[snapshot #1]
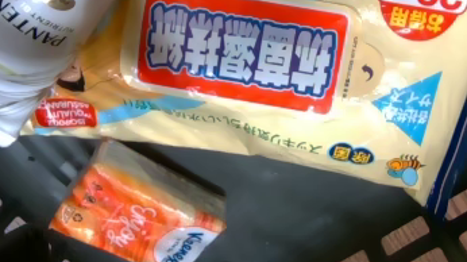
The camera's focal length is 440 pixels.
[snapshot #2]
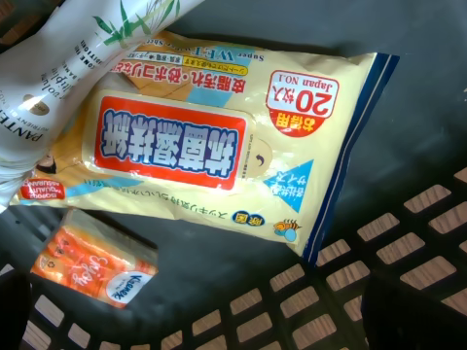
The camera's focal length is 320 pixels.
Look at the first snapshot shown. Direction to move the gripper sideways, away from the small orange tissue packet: right.
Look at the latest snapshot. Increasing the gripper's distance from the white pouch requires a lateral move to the right.
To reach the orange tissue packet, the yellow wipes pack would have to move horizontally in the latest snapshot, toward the left.
